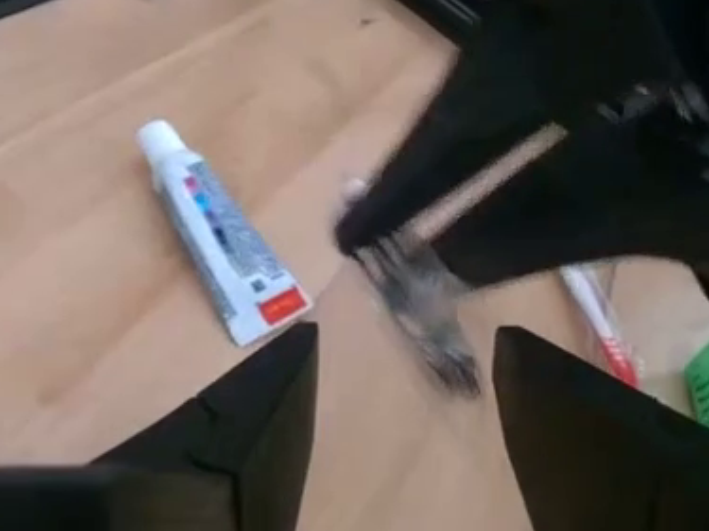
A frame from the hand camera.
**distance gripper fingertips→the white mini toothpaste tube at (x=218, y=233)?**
15.7cm from the fingertips.

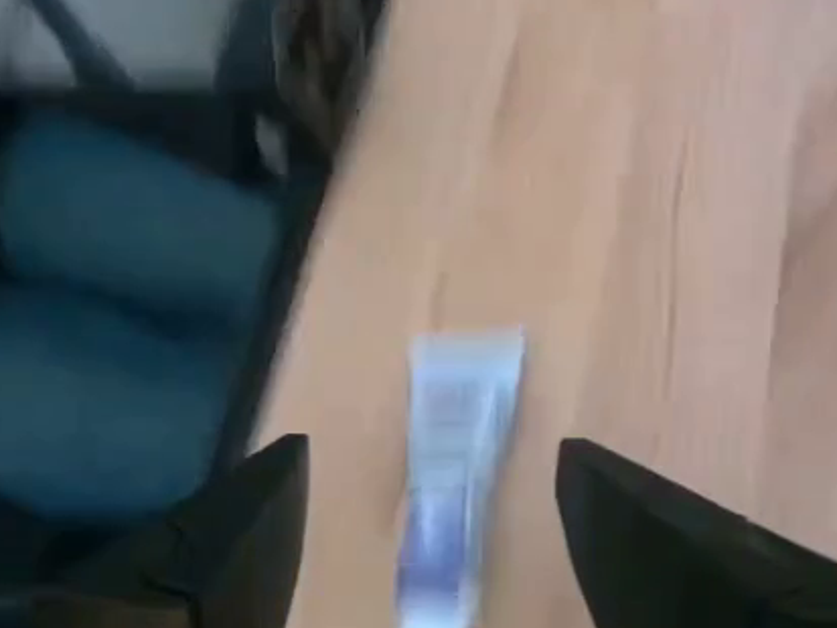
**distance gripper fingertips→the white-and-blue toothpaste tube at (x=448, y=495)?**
7.4cm from the fingertips.

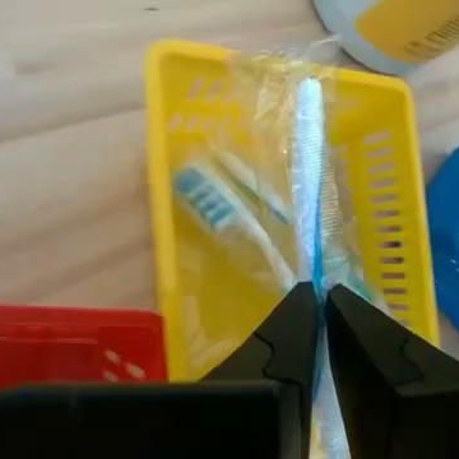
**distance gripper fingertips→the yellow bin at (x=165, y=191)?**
5.3cm from the fingertips.

